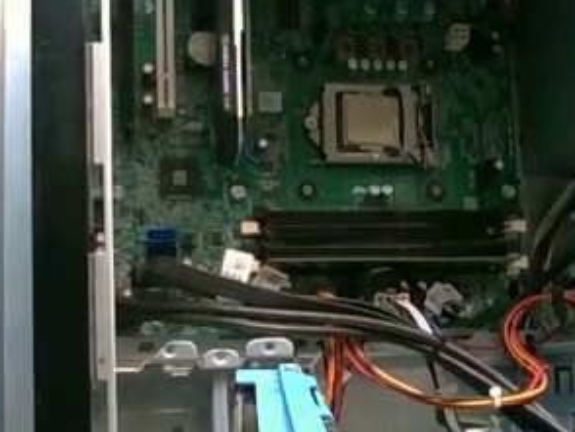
[request] Estimate depth: the surface at column 454, row 165.
A: 0.237 m
B: 0.063 m
C: 0.458 m
D: 0.123 m
[reply] C: 0.458 m
[request] I'd like the distance from the camera to the surface at column 130, row 28.
A: 0.123 m
B: 0.442 m
C: 0.289 m
D: 0.189 m
[reply] B: 0.442 m
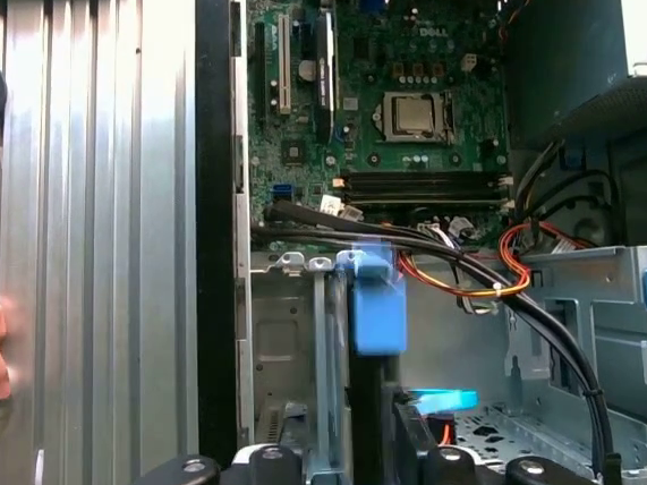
[request] Estimate depth: the surface at column 420, row 297.
A: 1.151 m
B: 0.410 m
C: 0.687 m
[reply] B: 0.410 m
[request] I'd like the distance from the camera to the surface at column 203, row 290.
A: 0.142 m
B: 0.225 m
[reply] B: 0.225 m
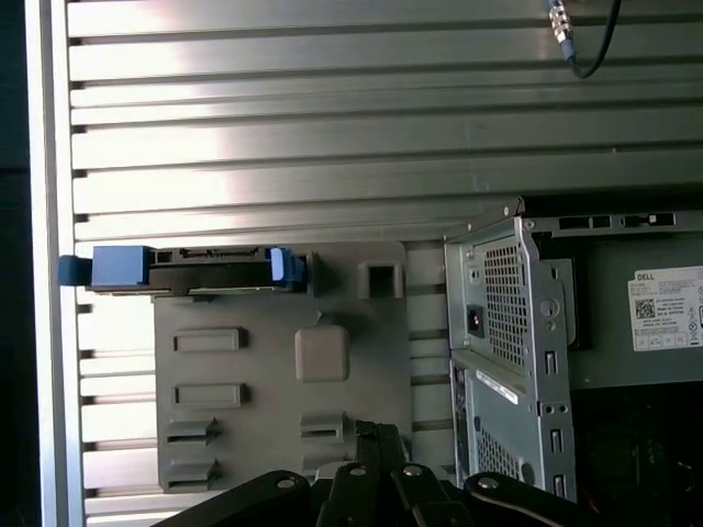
[request] Estimate depth: the surface at column 304, row 466.
A: 0.359 m
B: 0.752 m
[reply] A: 0.359 m
[request] I'd like the distance from the camera to the surface at column 430, row 225.
A: 0.143 m
B: 0.235 m
C: 0.386 m
[reply] C: 0.386 m
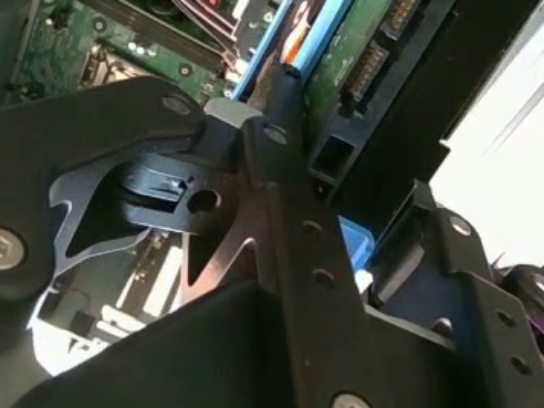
[request] Estimate depth: the surface at column 463, row 132.
A: 0.307 m
B: 0.492 m
[reply] B: 0.492 m
[request] I'd like the distance from the camera to the surface at column 463, row 295.
A: 0.147 m
B: 0.099 m
C: 0.327 m
D: 0.219 m
[reply] B: 0.099 m
